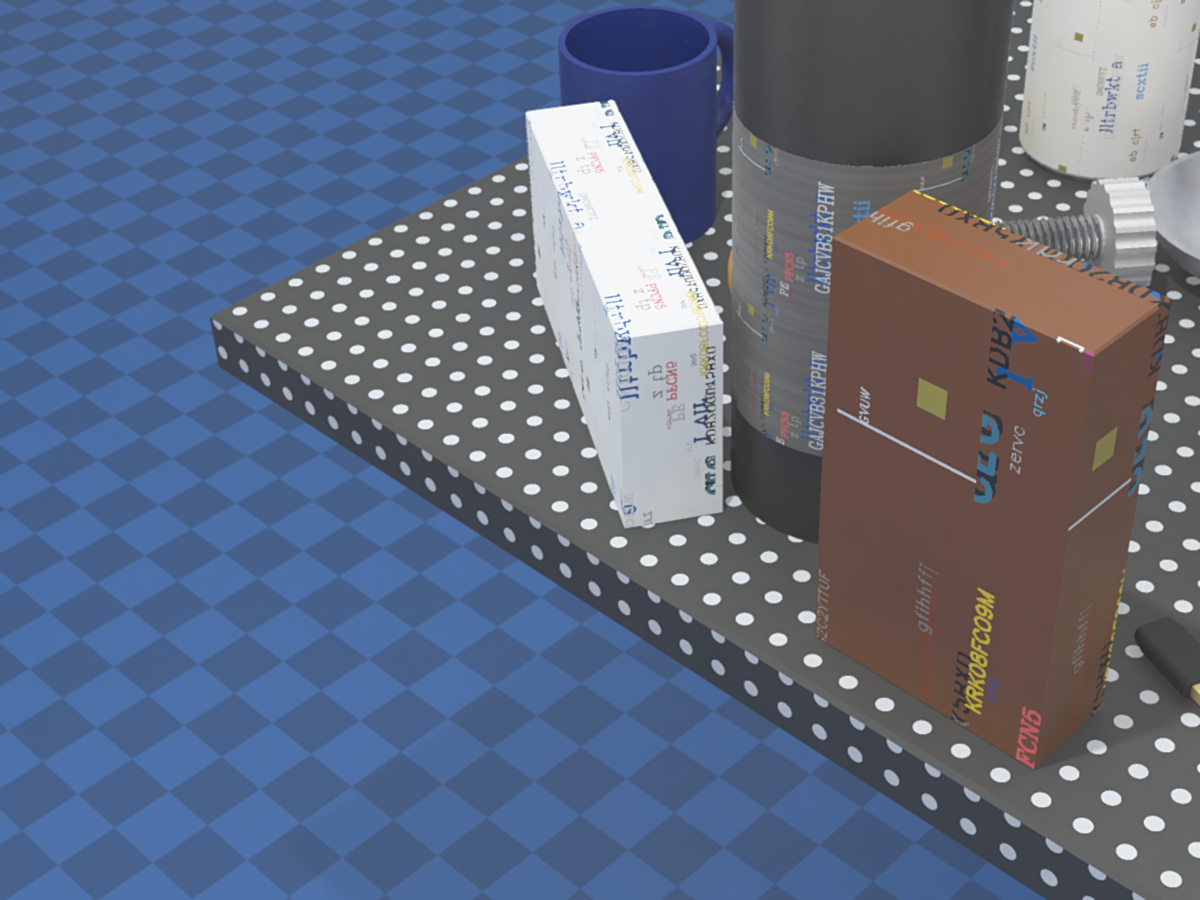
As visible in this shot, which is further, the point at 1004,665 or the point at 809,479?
the point at 809,479

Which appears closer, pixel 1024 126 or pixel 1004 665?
pixel 1004 665

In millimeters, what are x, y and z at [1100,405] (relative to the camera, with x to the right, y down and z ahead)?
(136, -12, 526)

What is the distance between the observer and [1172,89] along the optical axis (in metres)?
0.866

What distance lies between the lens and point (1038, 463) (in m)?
0.543

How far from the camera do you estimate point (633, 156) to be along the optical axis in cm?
75.4

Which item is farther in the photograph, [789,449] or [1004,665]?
[789,449]

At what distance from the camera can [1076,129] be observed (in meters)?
0.877

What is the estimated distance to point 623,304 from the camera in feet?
2.202

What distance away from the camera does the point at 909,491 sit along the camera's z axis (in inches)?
23.16

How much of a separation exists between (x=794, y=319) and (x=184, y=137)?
6.000 feet

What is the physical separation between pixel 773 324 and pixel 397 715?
38.00 inches

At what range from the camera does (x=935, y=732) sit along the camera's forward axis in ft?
2.037

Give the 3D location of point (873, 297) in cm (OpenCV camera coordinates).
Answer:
(7.9, -4.4, 56.1)

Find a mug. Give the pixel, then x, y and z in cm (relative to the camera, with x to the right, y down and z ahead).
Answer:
(658, 98), at (2.5, -14.8, 81.3)

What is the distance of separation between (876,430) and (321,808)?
0.982 metres

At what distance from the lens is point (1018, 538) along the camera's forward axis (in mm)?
563

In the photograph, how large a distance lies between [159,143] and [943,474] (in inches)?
75.35
